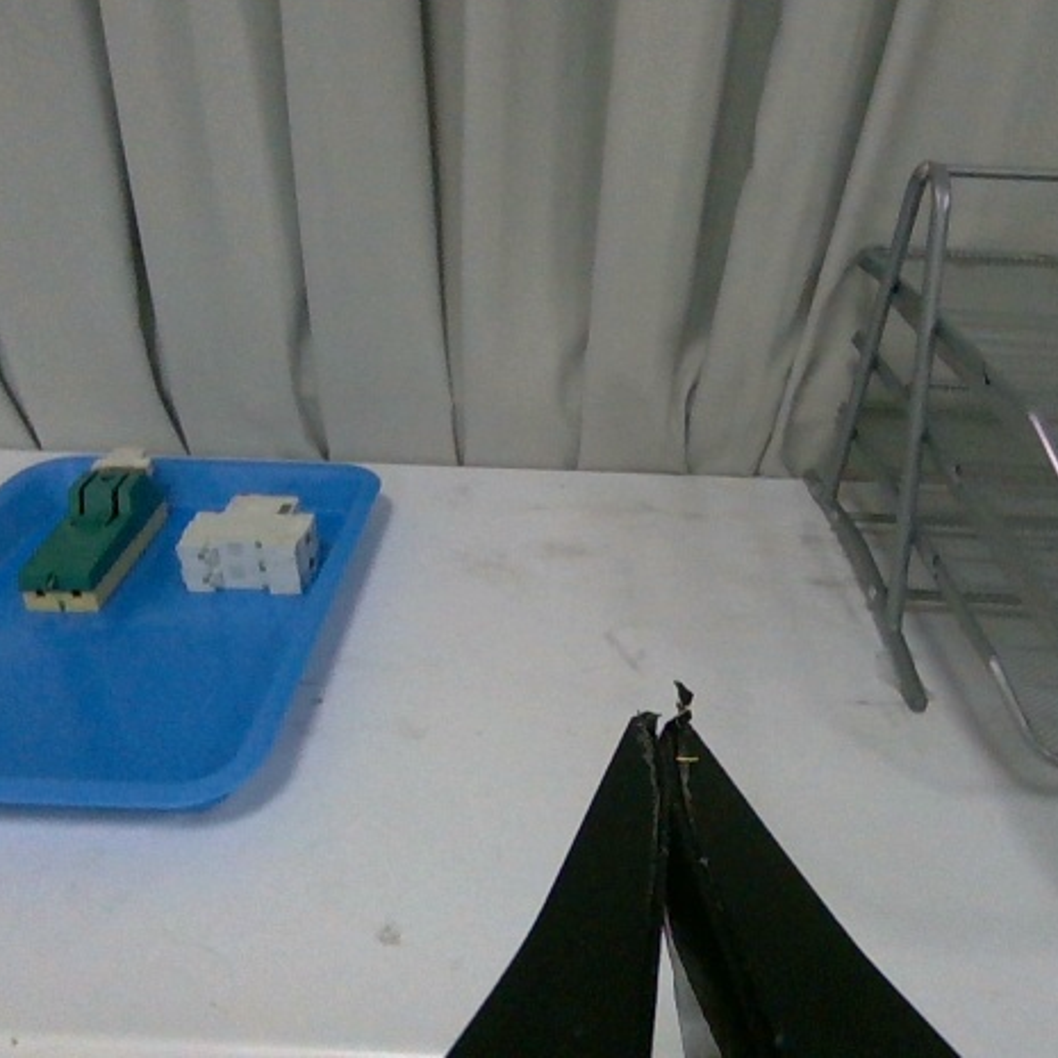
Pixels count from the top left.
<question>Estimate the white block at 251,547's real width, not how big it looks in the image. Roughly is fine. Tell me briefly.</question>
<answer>Something like 82 millimeters.</answer>
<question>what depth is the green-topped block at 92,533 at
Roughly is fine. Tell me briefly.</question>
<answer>About 571 millimeters from the camera.</answer>
